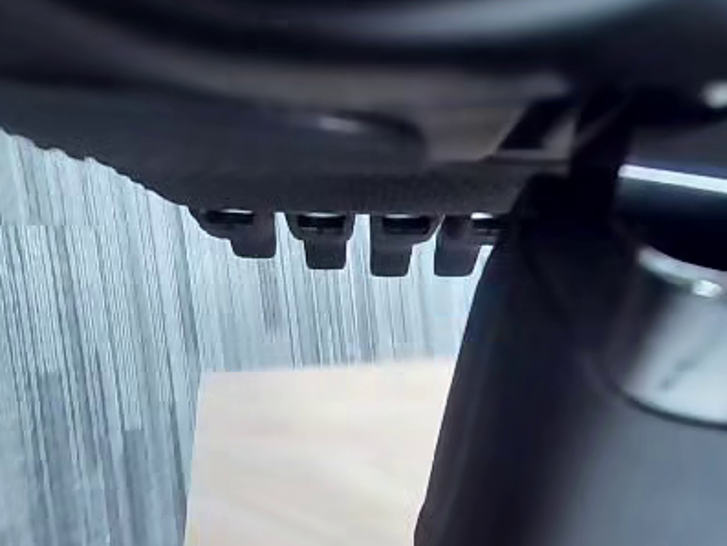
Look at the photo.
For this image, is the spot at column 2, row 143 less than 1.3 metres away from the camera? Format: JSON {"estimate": true}
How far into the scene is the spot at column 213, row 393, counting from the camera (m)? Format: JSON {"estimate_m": 0.591}
